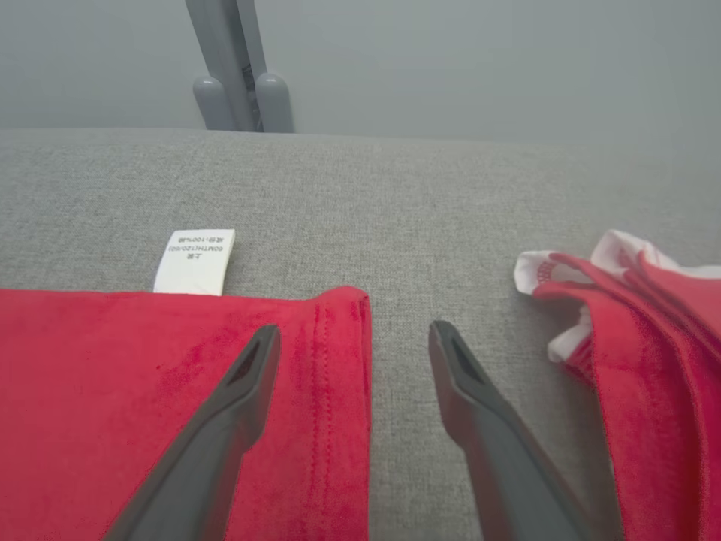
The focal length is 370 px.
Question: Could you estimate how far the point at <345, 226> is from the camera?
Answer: Around 16.8 cm.

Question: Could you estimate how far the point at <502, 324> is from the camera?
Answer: Around 13.6 cm.

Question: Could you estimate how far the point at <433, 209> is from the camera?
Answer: Around 17.4 cm.

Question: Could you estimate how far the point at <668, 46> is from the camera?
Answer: Around 37.1 cm.

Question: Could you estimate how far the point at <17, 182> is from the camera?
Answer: Around 19.9 cm.

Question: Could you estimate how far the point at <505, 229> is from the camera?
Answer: Around 16.5 cm.

